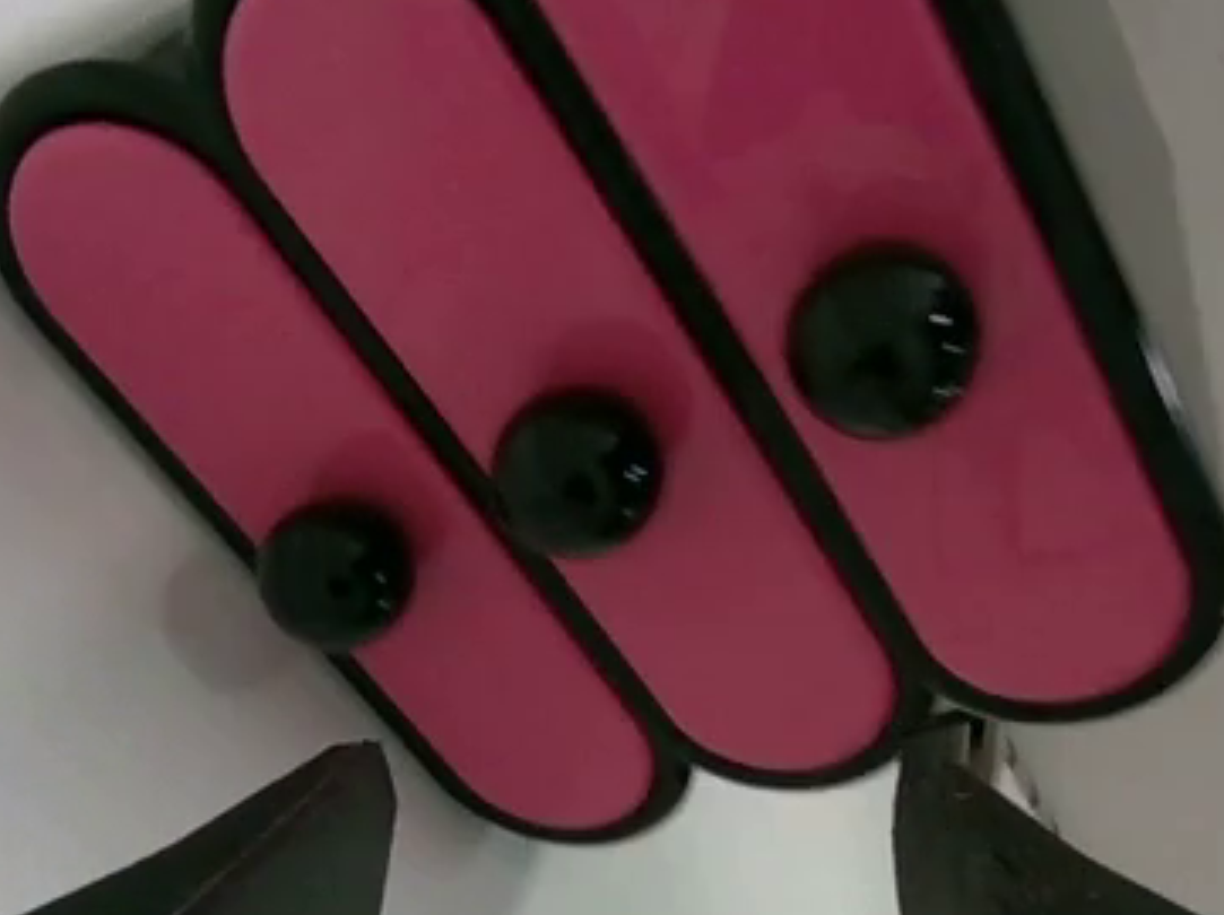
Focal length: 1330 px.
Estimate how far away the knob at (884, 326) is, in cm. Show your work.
True size ≈ 2.8 cm
Edge pixels: (884, 249), (884, 438)
Size in pixels = 438 - 249 = 189 px
Depth = focal length · true size / size in pixels = 1330 · 2.8 / 189 = 19.7 cm
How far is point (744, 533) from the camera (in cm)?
24.3
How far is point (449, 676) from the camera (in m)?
0.287
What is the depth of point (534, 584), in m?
0.266
